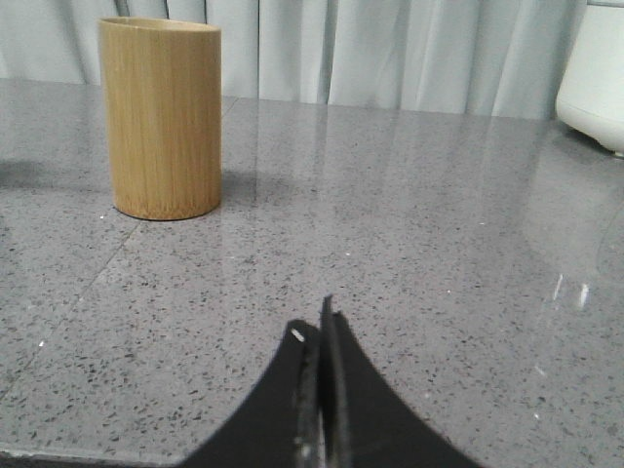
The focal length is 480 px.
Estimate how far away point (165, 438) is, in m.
0.186
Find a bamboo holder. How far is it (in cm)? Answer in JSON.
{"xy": [161, 117], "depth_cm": 31.6}
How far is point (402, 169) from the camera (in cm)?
49.5
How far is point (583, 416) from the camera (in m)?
0.210
